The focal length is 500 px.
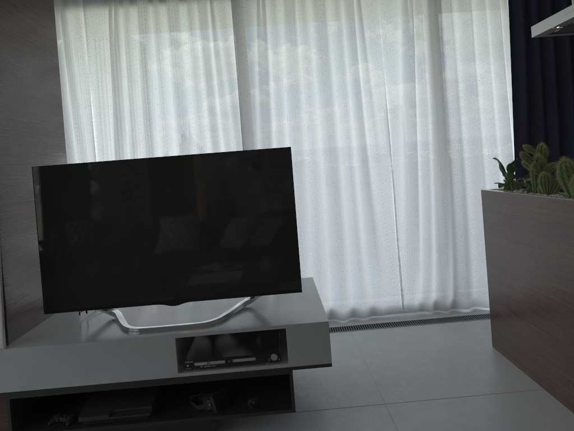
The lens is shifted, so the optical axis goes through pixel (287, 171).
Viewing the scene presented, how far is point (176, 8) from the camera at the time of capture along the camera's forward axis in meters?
3.68

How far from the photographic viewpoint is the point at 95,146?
12.1 ft

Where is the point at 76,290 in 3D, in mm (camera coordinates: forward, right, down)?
(2355, -1001, 569)

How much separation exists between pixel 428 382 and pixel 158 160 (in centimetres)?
181

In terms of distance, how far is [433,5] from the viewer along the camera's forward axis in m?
3.71

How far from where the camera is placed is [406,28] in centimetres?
369

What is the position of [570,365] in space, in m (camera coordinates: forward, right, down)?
(2.21, 1.26, 0.86)

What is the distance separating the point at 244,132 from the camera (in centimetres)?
369

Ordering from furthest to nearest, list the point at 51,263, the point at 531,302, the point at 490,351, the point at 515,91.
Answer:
the point at 515,91
the point at 490,351
the point at 531,302
the point at 51,263

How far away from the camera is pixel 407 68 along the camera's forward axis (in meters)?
3.70

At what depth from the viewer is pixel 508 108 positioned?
3.71 meters

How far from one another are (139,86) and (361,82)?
1.68m

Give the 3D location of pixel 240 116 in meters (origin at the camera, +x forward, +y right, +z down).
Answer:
(3.70, -0.35, -0.41)

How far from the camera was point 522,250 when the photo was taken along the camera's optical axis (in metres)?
2.56

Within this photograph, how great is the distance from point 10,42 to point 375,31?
2.42 meters

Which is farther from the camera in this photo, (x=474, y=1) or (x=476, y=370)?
(x=474, y=1)

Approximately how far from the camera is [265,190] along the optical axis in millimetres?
2377

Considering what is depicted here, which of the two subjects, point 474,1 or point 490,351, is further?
point 474,1

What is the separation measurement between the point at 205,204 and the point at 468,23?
2531 mm

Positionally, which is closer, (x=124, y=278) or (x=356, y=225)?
(x=124, y=278)

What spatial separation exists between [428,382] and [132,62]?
292 cm

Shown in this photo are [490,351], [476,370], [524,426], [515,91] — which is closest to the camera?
[524,426]

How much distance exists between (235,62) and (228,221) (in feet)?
5.63
